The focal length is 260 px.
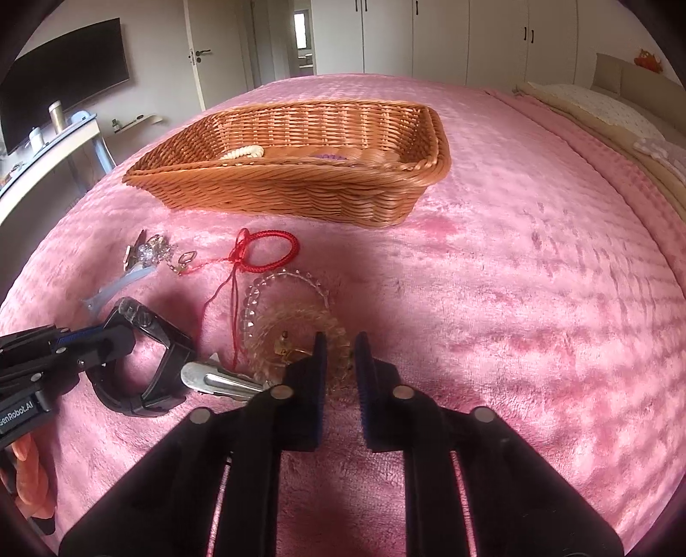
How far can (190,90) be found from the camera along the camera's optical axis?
4.820ft

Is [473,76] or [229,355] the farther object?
[473,76]

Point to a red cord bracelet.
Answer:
(266,253)

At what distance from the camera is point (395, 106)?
0.244 metres

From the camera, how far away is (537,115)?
1.961ft

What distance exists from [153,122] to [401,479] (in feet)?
7.219

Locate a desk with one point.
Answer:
(47, 150)

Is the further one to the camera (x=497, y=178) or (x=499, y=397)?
(x=497, y=178)

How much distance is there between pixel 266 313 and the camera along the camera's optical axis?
140mm

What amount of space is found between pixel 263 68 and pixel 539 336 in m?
4.182

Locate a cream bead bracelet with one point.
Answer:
(245, 152)

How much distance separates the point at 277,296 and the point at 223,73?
8.889ft

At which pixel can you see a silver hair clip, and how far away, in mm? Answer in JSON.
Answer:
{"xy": [219, 379], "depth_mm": 108}

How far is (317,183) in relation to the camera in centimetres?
14.7

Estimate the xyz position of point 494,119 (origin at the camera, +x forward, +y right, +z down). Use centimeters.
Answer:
(46.1, 35.9, -37.4)

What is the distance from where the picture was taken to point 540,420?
0.090m

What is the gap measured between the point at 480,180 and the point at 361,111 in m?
0.152

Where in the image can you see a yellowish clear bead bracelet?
(296,326)

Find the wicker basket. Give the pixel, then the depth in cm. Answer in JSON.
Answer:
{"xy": [300, 189], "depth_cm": 16.3}

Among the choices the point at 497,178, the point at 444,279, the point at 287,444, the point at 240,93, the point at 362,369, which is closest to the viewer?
the point at 287,444

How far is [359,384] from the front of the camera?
0.087 meters

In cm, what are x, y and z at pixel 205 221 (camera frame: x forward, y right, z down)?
(20.7, -12.0, -5.1)

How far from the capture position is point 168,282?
0.160 metres
